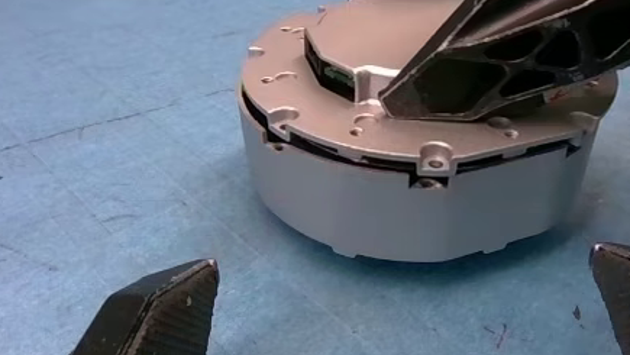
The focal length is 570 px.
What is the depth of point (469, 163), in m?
0.12
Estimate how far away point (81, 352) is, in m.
0.07
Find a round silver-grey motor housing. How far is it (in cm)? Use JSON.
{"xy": [371, 183], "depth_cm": 11.7}
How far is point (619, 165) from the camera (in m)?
0.18
